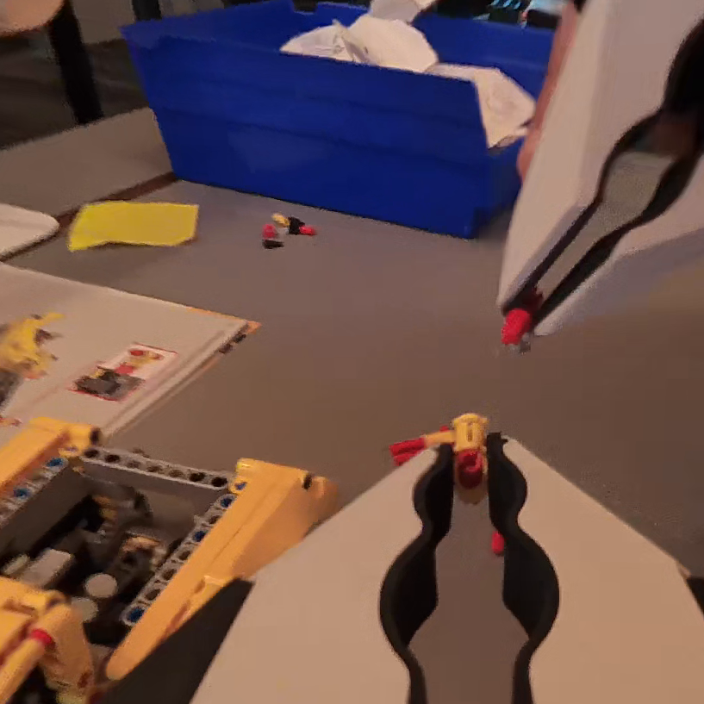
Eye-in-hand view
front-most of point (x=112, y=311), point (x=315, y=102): point (x=112, y=311)
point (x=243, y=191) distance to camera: 24.4 inches
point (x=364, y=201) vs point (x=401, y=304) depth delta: 4.6 inches
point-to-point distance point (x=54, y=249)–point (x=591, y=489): 15.7 inches
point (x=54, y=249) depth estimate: 20.9 inches
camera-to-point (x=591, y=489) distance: 11.1 inches
